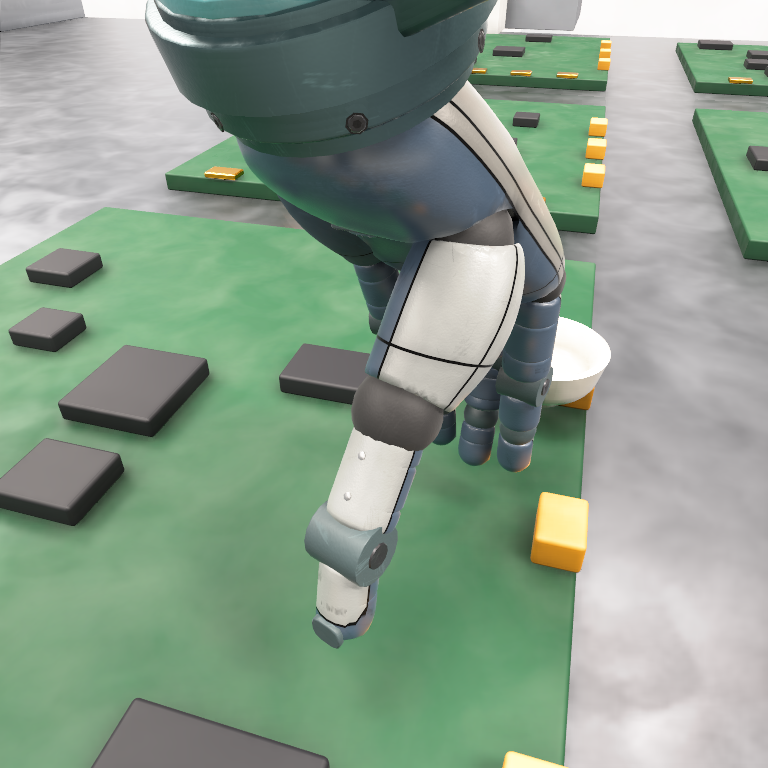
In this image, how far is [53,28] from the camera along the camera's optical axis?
68.98 inches

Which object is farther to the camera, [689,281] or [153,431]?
[689,281]

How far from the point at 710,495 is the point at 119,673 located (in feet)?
0.899

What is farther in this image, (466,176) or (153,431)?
(153,431)

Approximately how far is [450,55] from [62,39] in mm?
1854

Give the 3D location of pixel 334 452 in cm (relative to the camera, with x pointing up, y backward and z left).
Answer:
(-3.4, -31.7, 2.4)

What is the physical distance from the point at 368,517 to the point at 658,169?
0.721 meters

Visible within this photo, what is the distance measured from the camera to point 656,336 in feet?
1.443

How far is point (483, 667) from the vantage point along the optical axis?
0.740 ft

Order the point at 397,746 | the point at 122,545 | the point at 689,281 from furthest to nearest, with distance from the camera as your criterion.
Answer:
the point at 689,281
the point at 122,545
the point at 397,746

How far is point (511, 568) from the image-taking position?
26.0cm

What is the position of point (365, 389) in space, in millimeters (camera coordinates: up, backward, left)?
(-1, -153, 4)

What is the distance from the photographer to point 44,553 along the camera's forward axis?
0.876 feet

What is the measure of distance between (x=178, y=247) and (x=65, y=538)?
304 millimetres

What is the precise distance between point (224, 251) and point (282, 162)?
0.398 m

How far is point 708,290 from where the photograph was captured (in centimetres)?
49.4

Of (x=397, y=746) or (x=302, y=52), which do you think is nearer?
(x=302, y=52)

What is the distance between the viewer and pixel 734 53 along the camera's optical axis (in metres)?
1.275

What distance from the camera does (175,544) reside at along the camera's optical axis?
271 mm

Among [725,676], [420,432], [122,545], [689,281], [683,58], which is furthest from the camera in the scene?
[683,58]

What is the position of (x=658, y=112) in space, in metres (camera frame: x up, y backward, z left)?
(0.404, -0.957, -0.408)

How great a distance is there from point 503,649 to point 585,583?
2.48 inches

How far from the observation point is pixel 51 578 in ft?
0.843
